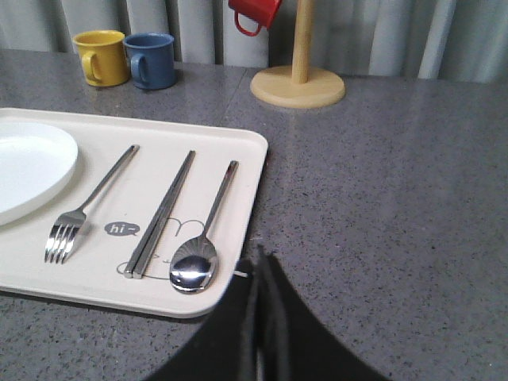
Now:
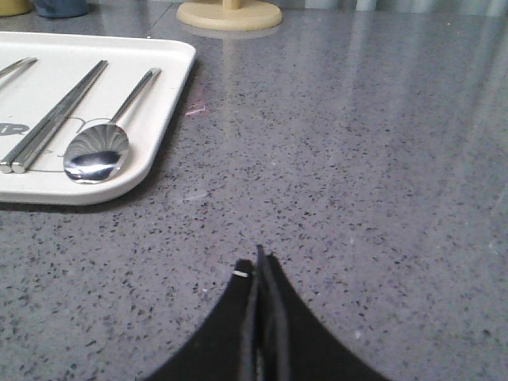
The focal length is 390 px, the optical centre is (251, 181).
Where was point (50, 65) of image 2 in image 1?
[150, 154]
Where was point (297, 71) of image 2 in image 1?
[355, 166]
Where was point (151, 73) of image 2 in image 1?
[230, 167]
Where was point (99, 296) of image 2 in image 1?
out of view
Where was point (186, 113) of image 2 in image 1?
[259, 216]
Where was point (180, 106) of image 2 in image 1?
[254, 207]
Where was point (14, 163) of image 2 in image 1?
[134, 271]
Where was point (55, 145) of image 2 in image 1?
[160, 249]
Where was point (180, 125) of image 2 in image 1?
[254, 230]
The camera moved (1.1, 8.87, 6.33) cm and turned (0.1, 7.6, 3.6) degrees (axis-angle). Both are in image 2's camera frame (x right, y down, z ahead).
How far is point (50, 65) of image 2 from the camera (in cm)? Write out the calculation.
In image 1: (150, 154)
Lens distortion: small
With the camera's turn undone = (150, 154) rotated by (-0.1, -7.6, -3.6) degrees = (91, 162)
Shift in y = 162 - 65 = 97 px
Pixels from centre = 162 - 181 = -19 px
Depth = (focal length * move down - pixels from centre * move ahead) / shift = (390 * 8.87 - (-19) * 6.33) / 97 = (3459.3 - (-120.27)) / 97 = 3579.57 / 97 = 36.9 cm
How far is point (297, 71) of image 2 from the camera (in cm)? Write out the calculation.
In image 1: (355, 166)
Lens distortion: small
With the camera's turn undone = (355, 166) rotated by (-0.1, -7.6, -3.6) degrees = (300, 162)
Shift in y = 162 - 71 = 91 px
Pixels from centre = 162 - 181 = -19 px
Depth = (focal length * move down - pixels from centre * move ahead) / shift = (390 * 8.87 - (-19) * 6.33) / 91 = (3459.3 - (-120.27)) / 91 = 3579.57 / 91 = 39.3 cm
